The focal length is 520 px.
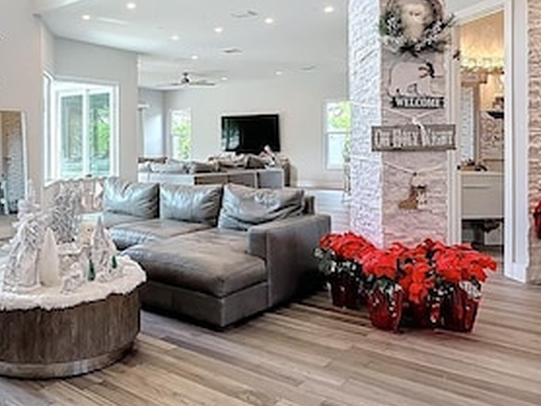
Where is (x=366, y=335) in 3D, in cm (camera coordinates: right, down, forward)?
(54, 81, 369)

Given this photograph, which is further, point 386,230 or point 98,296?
point 386,230

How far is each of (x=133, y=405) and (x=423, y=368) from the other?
1.62m

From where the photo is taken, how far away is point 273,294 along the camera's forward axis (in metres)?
3.94

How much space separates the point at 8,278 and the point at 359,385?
1898 mm

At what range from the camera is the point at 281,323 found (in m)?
3.79

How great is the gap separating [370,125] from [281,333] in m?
1.70

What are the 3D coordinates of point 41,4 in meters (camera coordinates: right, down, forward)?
(-3.07, -2.69, 6.27)

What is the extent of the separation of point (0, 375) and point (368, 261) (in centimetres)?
243

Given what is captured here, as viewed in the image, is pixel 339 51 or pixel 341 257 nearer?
pixel 341 257

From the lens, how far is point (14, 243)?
2733mm

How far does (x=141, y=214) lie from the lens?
520 cm

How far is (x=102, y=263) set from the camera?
2.87m

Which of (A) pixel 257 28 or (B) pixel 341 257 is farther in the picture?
(A) pixel 257 28

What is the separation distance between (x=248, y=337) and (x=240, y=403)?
856 mm

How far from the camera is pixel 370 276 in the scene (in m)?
3.80

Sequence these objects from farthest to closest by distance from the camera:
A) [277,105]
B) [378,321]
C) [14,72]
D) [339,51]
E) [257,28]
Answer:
1. [277,105]
2. [339,51]
3. [257,28]
4. [14,72]
5. [378,321]

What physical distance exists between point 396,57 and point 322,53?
23.0ft

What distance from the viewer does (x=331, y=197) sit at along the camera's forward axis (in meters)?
12.1

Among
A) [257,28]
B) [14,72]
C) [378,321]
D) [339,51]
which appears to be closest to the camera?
[378,321]

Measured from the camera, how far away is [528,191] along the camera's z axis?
5332mm

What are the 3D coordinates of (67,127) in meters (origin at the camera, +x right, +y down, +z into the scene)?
(-4.13, -1.53, 9.80)

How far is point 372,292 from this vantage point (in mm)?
3798
